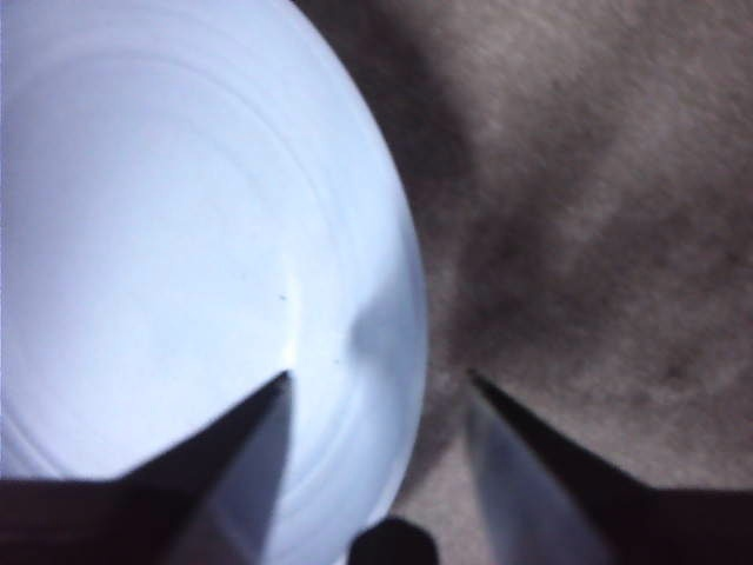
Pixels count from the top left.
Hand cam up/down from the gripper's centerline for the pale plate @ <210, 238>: up
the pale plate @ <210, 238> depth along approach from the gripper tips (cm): 3.4
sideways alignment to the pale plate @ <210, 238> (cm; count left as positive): 5.1
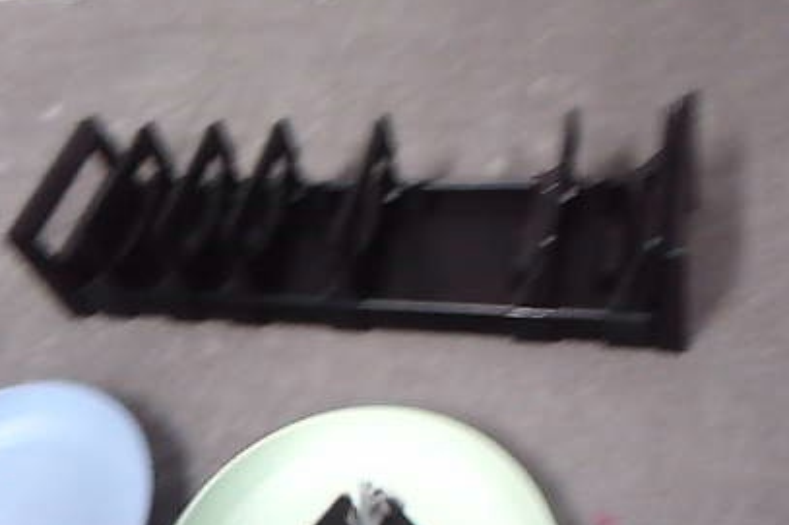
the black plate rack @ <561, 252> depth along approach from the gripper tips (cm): 37.9
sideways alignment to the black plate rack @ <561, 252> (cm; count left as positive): -11.1
